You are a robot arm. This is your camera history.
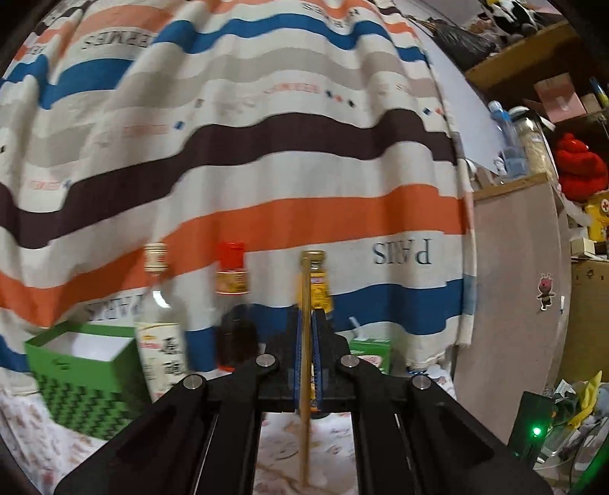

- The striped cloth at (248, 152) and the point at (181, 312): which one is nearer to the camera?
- That's the point at (181, 312).
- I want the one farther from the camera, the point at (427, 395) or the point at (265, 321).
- The point at (265, 321) is farther.
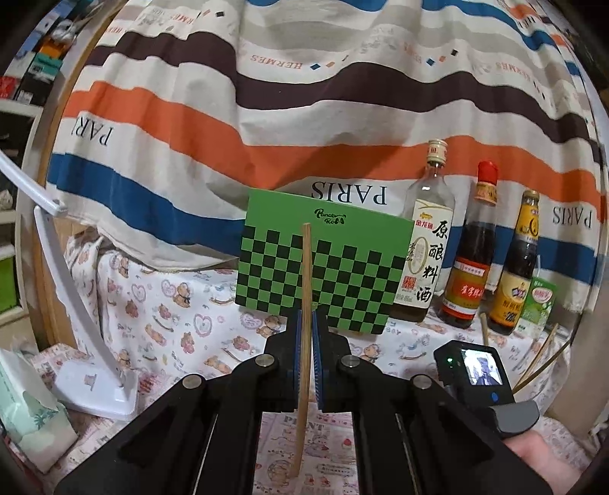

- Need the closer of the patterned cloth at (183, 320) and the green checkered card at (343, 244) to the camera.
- It looks like the green checkered card is nearer.
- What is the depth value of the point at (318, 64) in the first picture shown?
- 30.4 centimetres from the camera.
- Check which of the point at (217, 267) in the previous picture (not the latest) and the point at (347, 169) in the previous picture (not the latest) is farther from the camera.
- The point at (347, 169) in the previous picture (not the latest) is more distant.
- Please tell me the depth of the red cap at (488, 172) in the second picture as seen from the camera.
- Roughly 25.6 centimetres.
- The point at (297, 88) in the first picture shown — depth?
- I'd say 29.0 centimetres.
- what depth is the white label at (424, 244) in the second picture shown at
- Roughly 27.4 centimetres from the viewpoint.
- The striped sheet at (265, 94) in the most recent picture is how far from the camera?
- The striped sheet at (265, 94) in the most recent picture sits about 29.3 centimetres away.
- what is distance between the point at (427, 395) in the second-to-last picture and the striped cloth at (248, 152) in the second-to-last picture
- roughly 34.4 centimetres
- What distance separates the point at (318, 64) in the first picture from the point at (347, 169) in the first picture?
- Straight line: 20.5 centimetres.
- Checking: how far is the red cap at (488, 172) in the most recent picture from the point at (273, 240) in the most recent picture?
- About 33.0 centimetres, straight-line.
